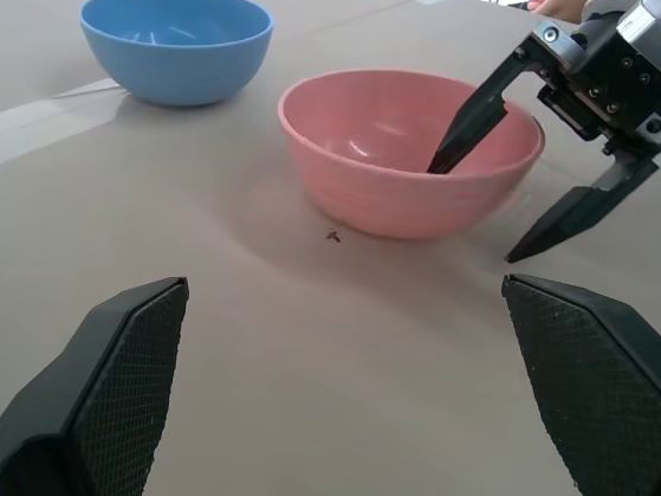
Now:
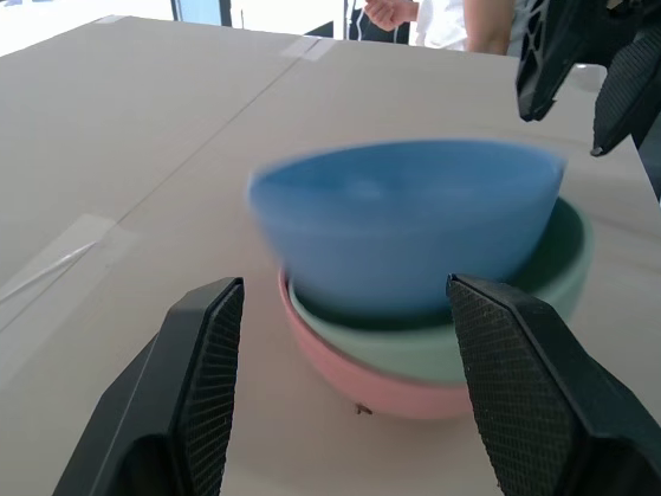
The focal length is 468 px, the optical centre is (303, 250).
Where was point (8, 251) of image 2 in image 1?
[93, 68]
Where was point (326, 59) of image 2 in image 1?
[439, 6]
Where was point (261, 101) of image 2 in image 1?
[359, 22]
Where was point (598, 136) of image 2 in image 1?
moved
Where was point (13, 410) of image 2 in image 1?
[50, 163]
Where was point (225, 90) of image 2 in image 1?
[329, 7]
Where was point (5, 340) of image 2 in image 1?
[64, 121]
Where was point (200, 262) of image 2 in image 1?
[244, 112]
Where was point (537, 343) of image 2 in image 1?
on the gripper
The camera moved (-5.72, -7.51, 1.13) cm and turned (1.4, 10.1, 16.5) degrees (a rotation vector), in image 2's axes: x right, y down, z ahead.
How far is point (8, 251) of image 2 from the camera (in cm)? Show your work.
Match in image 1: (93, 68)
Lens distortion: small
Without the rotation = (93, 68) rotated by (-1.4, -10.1, -16.5) degrees = (-61, 148)
Disparity in y = 148 - 251 = -103 px
Pixels from centre = 148 - 250 = -102 px
Depth = (focal length × move down - pixels from centre × move ahead) / disparity = (468 × (-7.51) - (-102) × 1.13) / (-103) = (-3514.68 - (-115.26)) / (-103) = -3399.42 / (-103) = 33.0 cm
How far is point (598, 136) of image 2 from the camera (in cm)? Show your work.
Match in image 1: it moved, so can't triangulate
Depth by eye ≈ 19.3 cm
